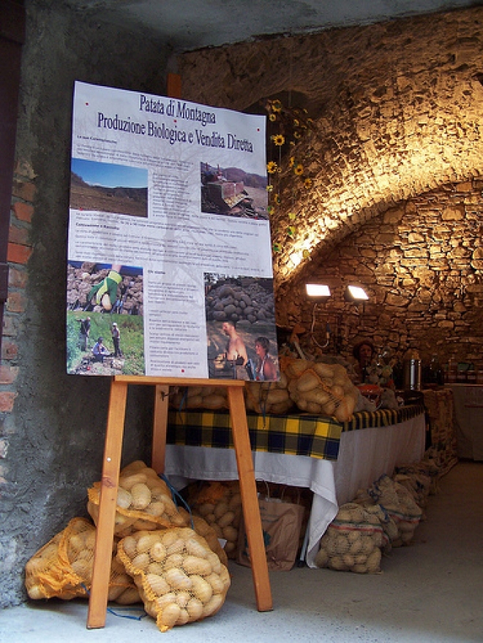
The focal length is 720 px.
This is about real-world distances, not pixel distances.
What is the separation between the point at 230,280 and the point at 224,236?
0.17 m

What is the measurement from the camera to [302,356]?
4.25 meters

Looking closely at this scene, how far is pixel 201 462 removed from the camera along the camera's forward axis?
3627mm

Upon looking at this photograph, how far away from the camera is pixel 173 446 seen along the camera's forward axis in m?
3.70

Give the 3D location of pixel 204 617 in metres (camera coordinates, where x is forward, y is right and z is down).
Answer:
(2.62, -0.13, 1.08)

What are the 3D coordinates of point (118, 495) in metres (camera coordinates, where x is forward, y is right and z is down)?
(2.68, -0.46, 0.65)

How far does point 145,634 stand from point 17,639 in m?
0.41

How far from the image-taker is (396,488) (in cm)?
422

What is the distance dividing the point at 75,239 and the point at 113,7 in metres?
0.99

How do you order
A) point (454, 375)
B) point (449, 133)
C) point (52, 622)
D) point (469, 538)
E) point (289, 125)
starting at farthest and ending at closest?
point (454, 375)
point (449, 133)
point (289, 125)
point (469, 538)
point (52, 622)

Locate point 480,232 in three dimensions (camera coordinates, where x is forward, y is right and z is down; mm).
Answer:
(8852, 2926, -1089)

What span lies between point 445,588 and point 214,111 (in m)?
2.27

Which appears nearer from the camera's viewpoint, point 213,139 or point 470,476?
point 213,139

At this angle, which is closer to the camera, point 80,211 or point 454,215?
point 80,211

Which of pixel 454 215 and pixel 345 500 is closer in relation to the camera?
pixel 345 500

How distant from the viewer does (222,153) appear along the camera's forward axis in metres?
2.88

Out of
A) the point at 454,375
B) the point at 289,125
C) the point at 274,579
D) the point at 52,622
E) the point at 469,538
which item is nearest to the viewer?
the point at 52,622

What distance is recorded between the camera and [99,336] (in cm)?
252

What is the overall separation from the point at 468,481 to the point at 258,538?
429 centimetres

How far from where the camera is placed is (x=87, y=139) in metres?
2.66

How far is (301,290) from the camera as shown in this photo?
9148 mm

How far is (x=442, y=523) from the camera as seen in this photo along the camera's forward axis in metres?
4.62

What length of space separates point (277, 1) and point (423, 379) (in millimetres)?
5754
